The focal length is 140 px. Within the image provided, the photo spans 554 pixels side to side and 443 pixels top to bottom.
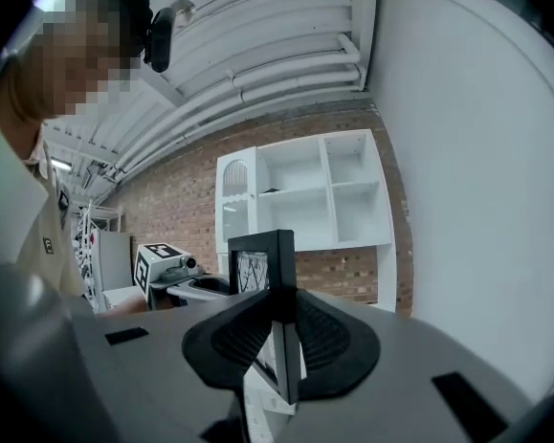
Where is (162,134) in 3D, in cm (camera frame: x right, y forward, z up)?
(-143.3, 137.4, 107.1)

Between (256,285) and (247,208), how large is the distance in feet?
2.481

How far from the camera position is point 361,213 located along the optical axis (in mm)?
892

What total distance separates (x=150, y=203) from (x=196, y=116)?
1.398m

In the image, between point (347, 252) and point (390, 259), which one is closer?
point (390, 259)

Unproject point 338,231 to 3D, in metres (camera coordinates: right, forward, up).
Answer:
(0.413, 0.926, -0.065)

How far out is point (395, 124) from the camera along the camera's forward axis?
806 millimetres

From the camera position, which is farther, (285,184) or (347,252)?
(285,184)

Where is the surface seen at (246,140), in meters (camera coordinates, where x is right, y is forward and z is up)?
(-0.314, 1.337, 0.820)

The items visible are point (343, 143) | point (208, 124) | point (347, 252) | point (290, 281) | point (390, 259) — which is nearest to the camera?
point (290, 281)

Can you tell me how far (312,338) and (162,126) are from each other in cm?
202.7

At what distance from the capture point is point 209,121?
4.345 feet

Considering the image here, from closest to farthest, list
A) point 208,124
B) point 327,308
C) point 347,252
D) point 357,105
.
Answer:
1. point 327,308
2. point 347,252
3. point 357,105
4. point 208,124

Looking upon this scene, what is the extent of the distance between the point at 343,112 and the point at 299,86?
18.50 inches

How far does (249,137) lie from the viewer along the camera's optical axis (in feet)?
4.370

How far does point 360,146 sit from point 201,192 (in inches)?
59.06

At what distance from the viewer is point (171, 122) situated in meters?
1.173

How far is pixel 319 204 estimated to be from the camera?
0.990 m

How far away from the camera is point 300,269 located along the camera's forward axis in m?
1.042

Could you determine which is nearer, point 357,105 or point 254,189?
point 254,189

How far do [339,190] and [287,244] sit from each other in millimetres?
810

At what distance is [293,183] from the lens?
3.506 feet

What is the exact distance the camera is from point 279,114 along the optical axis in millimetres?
1266
